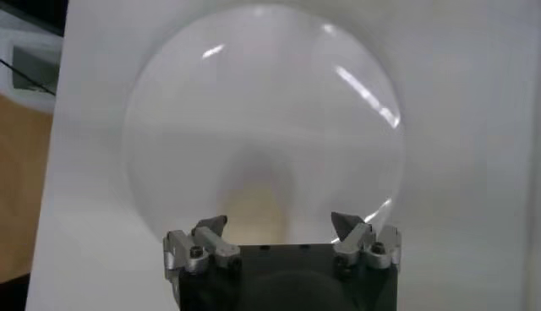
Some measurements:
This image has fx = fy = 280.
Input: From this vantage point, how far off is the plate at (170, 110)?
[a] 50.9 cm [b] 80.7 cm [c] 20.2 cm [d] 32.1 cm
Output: [d] 32.1 cm
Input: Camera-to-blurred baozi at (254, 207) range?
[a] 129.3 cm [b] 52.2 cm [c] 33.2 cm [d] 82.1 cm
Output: [c] 33.2 cm
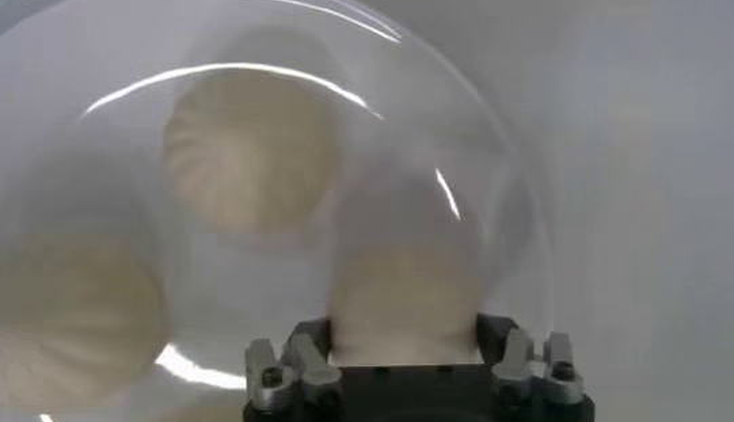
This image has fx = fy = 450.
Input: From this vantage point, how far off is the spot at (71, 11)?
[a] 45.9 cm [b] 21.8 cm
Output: [b] 21.8 cm
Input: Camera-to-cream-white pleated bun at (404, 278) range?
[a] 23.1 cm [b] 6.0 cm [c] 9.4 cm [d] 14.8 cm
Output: [a] 23.1 cm
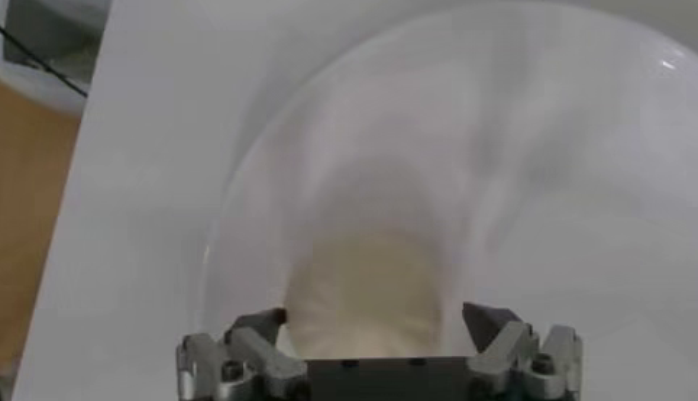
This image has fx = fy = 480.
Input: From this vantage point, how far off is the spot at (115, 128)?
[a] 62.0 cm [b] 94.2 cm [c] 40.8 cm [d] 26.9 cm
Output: [d] 26.9 cm
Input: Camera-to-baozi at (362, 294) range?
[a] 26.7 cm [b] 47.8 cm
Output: [a] 26.7 cm
